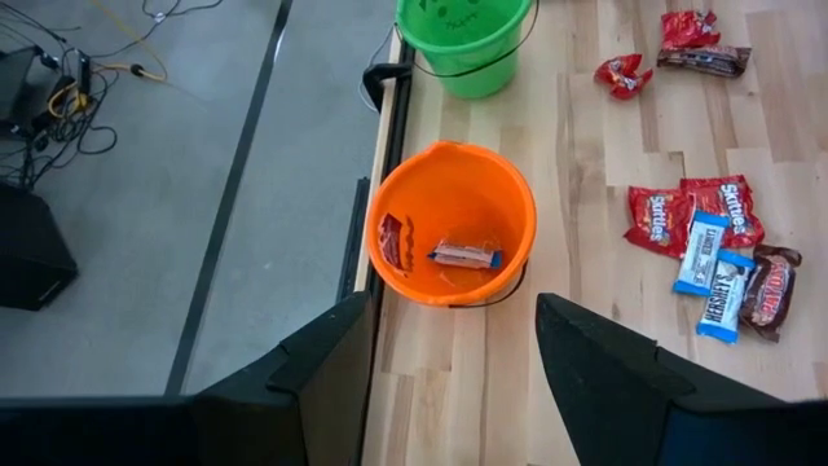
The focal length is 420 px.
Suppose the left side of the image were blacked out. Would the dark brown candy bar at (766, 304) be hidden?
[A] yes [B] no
B

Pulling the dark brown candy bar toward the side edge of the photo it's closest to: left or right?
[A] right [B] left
A

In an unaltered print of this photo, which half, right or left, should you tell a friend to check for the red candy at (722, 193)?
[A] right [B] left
A

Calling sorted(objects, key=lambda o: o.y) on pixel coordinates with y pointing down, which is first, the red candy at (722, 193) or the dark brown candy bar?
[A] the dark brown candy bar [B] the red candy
B

